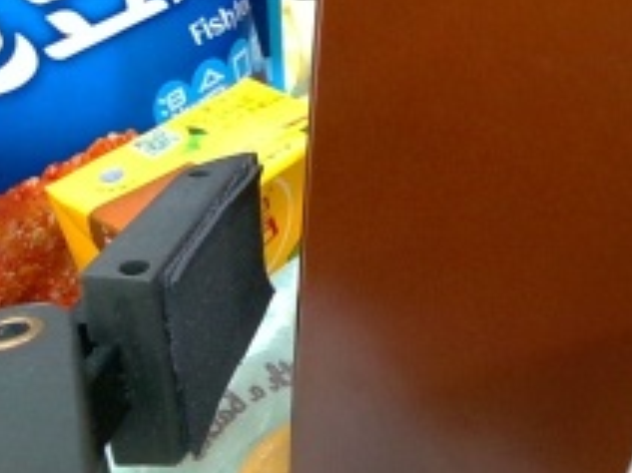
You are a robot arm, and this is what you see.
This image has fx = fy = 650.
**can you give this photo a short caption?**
black gripper finger near colorful packaging

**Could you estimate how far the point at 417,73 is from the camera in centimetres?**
8.4 cm

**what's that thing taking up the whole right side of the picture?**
a flat-sided brown object, maybe a box

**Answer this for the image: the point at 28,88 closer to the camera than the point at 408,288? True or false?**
false

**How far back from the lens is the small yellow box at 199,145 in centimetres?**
16.7 cm

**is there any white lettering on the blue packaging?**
yes

